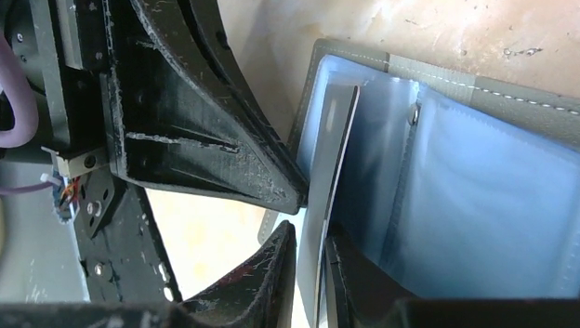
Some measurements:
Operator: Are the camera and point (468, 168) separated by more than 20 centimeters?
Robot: no
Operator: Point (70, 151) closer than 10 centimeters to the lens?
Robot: no
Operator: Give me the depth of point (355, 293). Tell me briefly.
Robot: Looks like 8.0 centimeters.
